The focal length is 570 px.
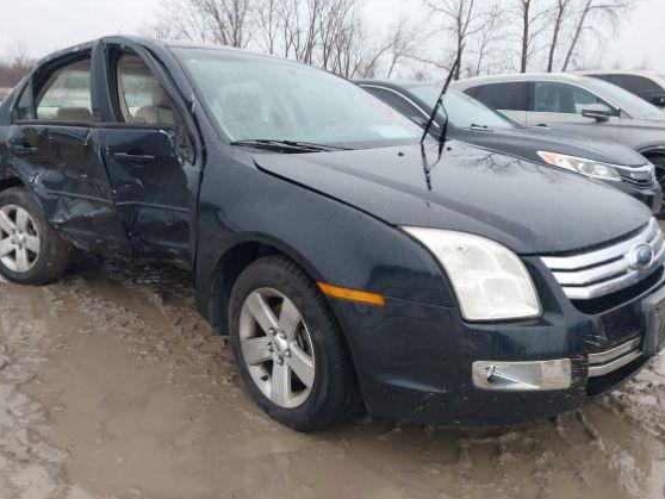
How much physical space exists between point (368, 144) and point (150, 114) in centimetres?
112

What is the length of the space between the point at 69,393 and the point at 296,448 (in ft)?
3.71

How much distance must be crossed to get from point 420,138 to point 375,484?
186 cm

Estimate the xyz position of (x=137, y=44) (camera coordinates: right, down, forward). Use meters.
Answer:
(-1.03, -1.08, 2.97)

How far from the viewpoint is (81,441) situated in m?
2.26

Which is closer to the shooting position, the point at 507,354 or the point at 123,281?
the point at 507,354

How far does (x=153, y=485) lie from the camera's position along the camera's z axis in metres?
2.03

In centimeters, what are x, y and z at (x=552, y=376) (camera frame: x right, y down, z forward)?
(72, 42, 189)

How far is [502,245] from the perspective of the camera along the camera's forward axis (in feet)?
6.31

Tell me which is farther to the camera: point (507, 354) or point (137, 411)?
point (137, 411)

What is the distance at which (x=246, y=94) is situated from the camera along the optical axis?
113 inches

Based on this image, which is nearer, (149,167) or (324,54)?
(149,167)

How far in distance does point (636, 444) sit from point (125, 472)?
78.3 inches

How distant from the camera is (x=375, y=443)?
2.30 m

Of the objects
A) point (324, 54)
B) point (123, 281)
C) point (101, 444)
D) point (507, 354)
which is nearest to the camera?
point (507, 354)

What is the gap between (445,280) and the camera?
1.88 metres

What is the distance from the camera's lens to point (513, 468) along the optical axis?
7.12 feet

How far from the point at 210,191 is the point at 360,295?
3.01ft

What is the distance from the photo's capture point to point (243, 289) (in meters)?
2.39

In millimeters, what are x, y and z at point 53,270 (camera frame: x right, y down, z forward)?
(-1851, 142, 3735)

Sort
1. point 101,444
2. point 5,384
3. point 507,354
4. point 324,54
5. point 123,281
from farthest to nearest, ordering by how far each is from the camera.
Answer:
point 324,54 → point 123,281 → point 5,384 → point 101,444 → point 507,354

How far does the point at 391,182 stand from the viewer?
2.21 meters

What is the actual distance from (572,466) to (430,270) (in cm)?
99
